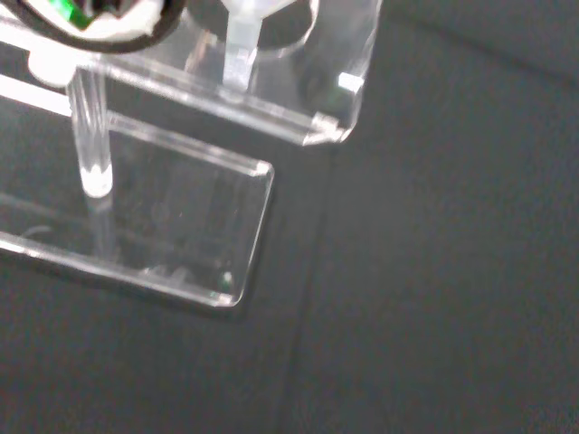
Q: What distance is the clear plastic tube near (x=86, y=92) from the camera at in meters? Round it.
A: 0.23 m
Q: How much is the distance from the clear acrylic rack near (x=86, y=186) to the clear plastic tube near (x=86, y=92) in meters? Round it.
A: 0.10 m
